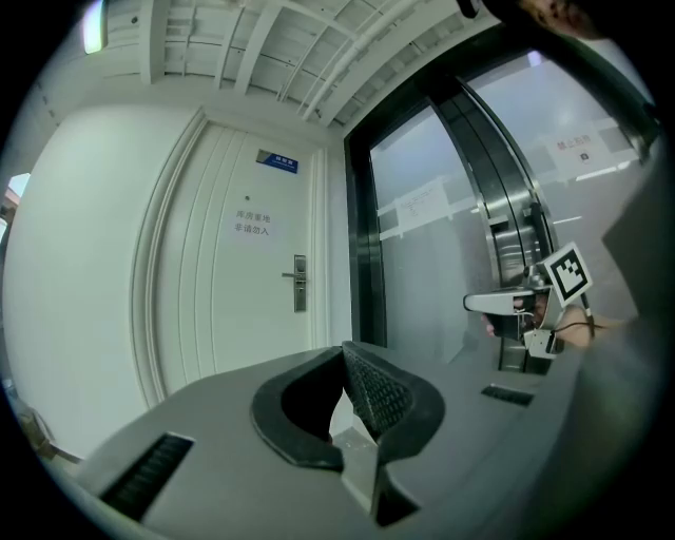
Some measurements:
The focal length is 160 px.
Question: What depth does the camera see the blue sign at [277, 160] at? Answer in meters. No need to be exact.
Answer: 0.97 m

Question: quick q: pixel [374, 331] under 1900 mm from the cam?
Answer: Yes

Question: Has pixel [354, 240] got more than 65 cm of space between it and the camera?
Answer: Yes

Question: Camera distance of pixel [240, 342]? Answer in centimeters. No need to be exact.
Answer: 69 cm

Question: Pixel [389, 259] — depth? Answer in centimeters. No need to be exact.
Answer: 104 cm

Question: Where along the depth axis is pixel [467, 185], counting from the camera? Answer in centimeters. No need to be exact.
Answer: 64 cm

